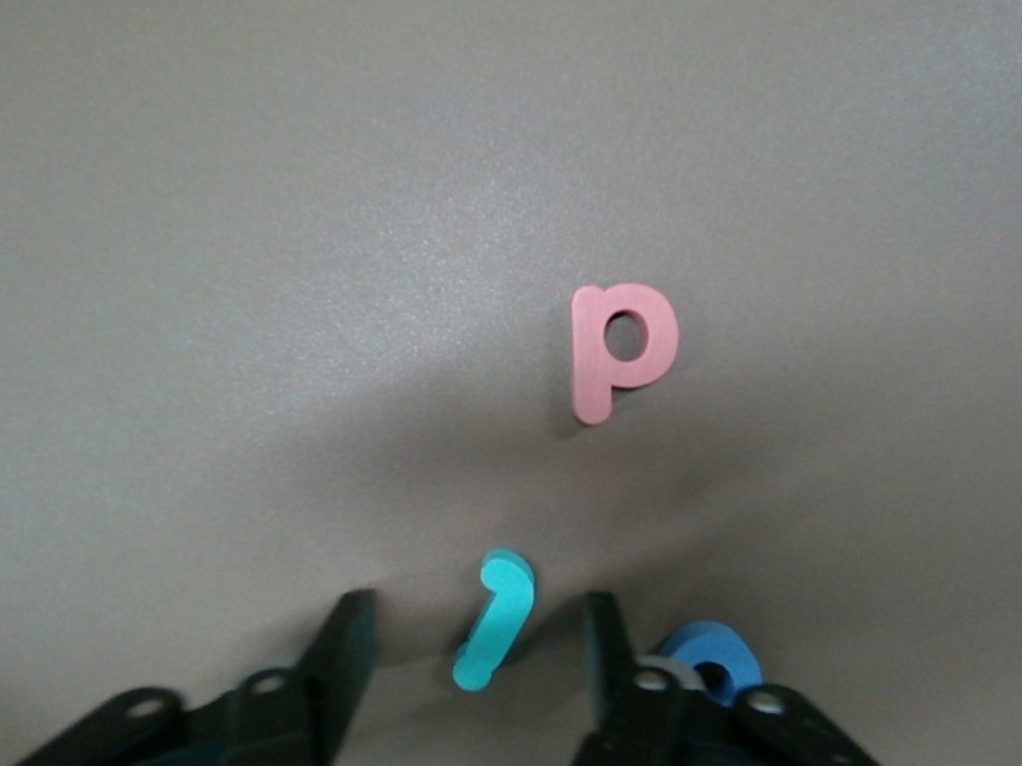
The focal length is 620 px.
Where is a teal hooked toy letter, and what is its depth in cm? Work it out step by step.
Position in the image: (491, 621)
Endpoints: (477, 692), (517, 553)
Apparent span = sqrt((517 - 477)**2 + (692 - 553)**2) = 145 px
Real span ~ 3.5 cm
Depth = focal length * real span / apparent span = 620 * 3.5 / 145 = 15.0 cm
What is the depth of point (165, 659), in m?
0.155
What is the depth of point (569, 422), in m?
0.153
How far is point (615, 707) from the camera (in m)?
0.106
